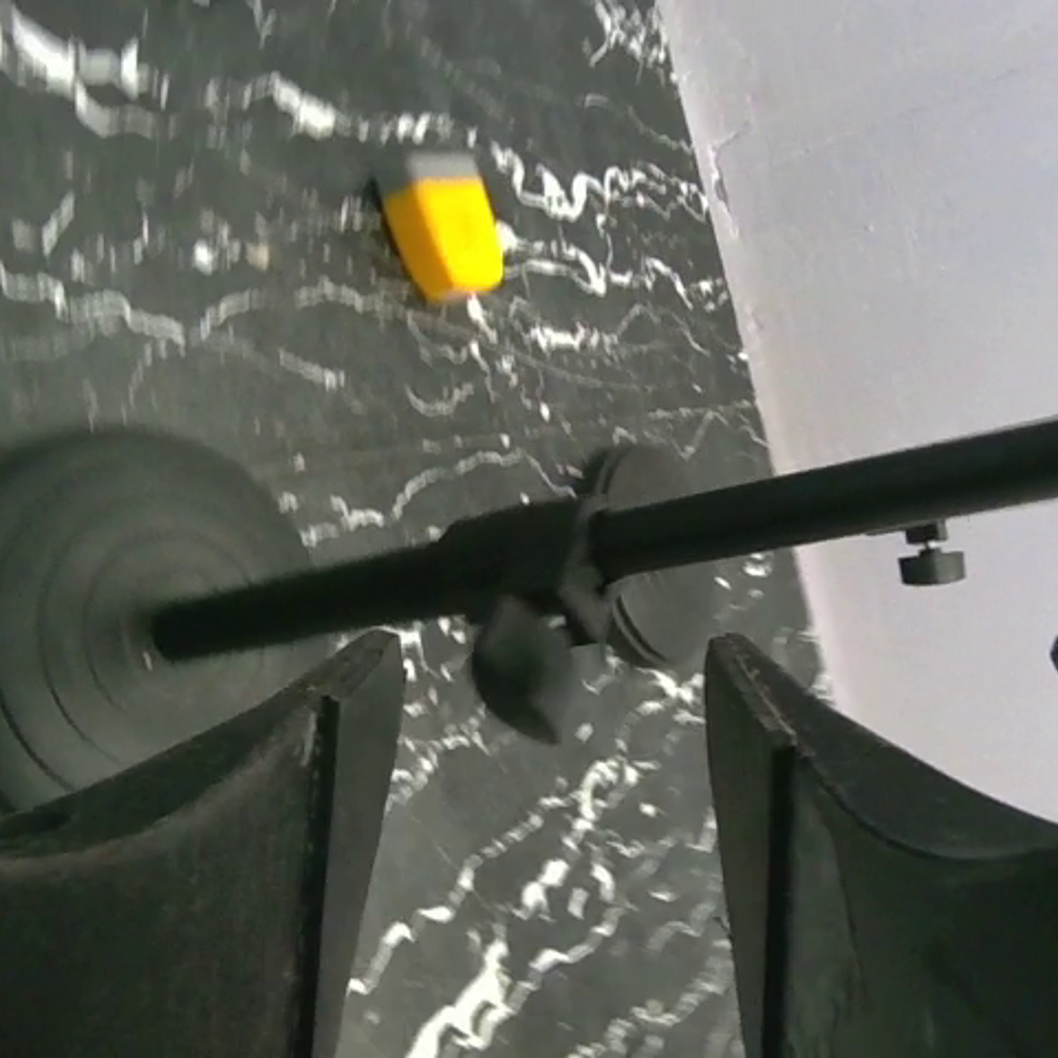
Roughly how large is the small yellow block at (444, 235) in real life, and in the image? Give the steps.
Real size ≈ 5.4 cm
Endpoints: (423, 152), (459, 295)
Size in pixels = √((459 - 423)² + (295 - 152)²) = 147 px
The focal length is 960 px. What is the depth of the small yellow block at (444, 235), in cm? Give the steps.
Distance from the camera = focal length × real size / size in pixels = 960 × 5.4 / 147 = 35.3 cm
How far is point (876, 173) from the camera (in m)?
0.610
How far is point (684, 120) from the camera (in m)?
0.635
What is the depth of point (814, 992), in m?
0.081
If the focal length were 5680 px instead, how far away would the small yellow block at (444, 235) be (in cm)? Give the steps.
Distance from the camera = focal length × real size / size in pixels = 5680 × 5.4 / 147 = 208.7 cm
